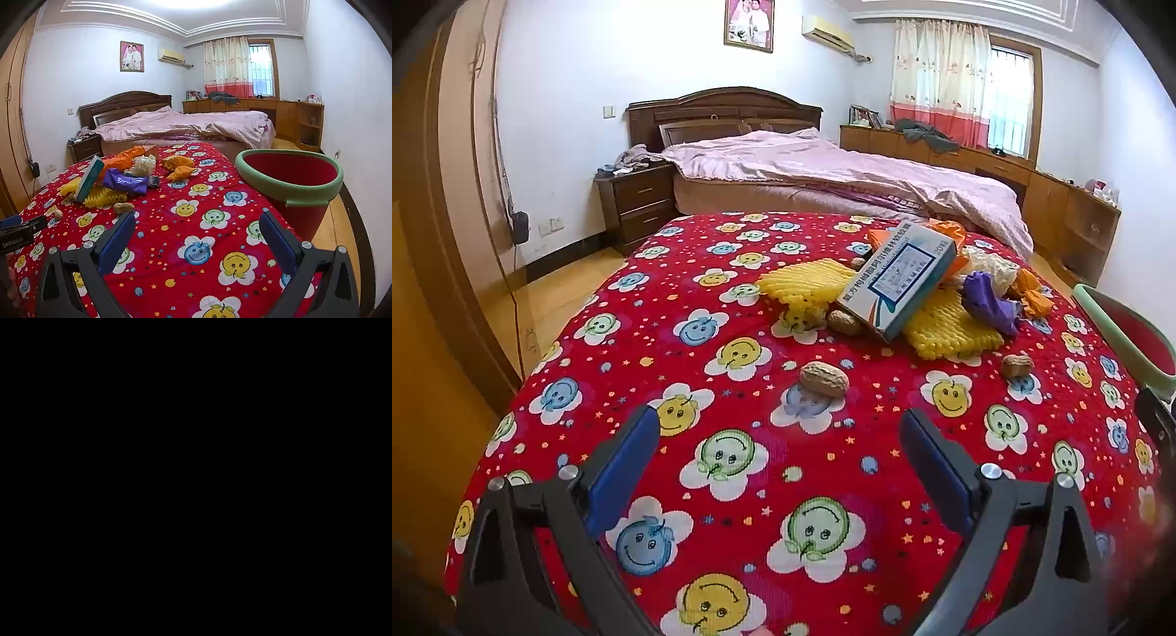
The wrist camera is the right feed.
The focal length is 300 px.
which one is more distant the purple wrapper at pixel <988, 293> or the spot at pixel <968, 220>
the spot at pixel <968, 220>
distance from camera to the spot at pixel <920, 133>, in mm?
2540 millimetres
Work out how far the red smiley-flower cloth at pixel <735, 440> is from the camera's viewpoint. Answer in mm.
141 millimetres
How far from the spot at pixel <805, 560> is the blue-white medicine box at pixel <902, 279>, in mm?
176 millimetres
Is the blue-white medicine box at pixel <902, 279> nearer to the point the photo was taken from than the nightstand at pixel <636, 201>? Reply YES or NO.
YES
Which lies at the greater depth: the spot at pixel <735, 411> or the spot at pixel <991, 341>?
the spot at pixel <991, 341>
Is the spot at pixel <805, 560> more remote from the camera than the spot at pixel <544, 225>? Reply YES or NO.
NO
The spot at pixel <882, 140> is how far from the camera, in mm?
2878 millimetres
